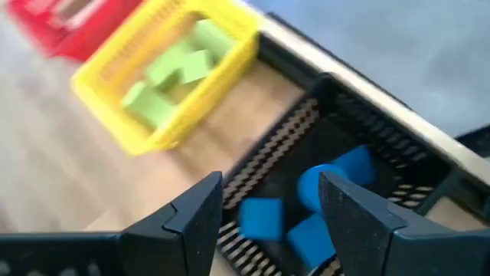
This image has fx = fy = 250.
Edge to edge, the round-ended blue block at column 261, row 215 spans 0.03 m.
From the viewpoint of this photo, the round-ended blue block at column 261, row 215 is 0.19 m away.
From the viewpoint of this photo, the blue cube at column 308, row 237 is 0.18 m away.
